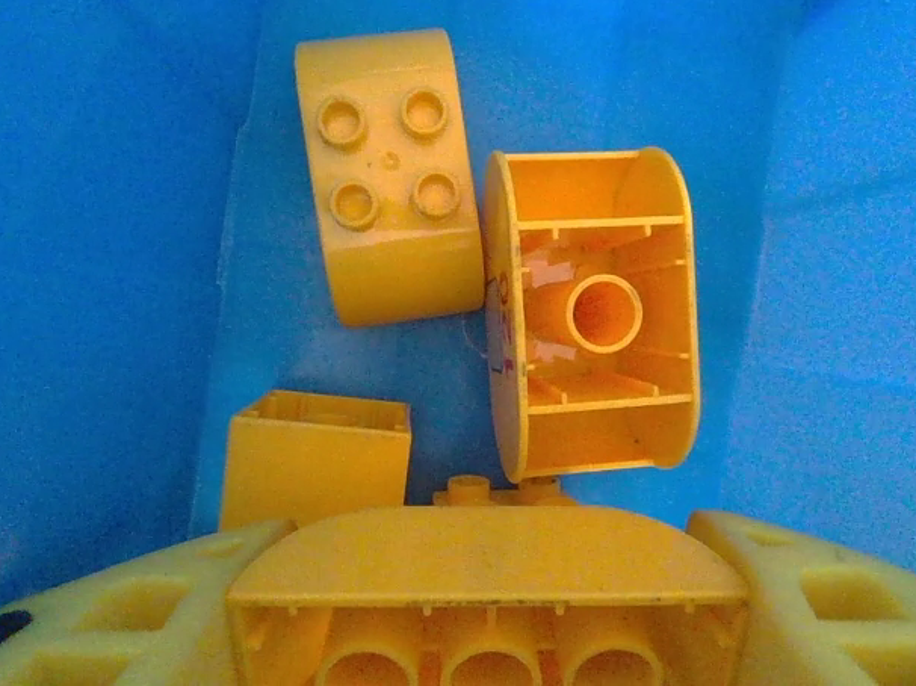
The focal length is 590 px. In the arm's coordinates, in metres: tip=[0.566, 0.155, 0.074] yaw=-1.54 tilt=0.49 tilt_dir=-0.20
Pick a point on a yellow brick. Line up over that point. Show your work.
Yellow brick: pixel (487, 596)
Going straight down, the gripper lands at: (487, 547)
Offset right in the picture: about -0.003 m
Offset up in the picture: about 0.003 m
Picture right, in the arm's axes = (cos(yaw), sin(yaw)) = (cos(-1.54), sin(-1.54)) = (0.031, -1.000)
Picture up, in the arm's axes = (-sin(yaw), cos(yaw)) = (1.000, 0.031)
Move = offset right * picture right + offset up * picture up = -0.003 * (0.031, -1.000) + 0.003 * (1.000, 0.031) = (0.003, 0.003) m
New position = tip + move = (0.566, 0.155) + (0.003, 0.003) = (0.569, 0.158) m
Length of the move = sqrt(0.003^2 + 0.003^2) = 0.004 m
Lined up already (within 0.02 m)? 0.004 < 0.02, so yes
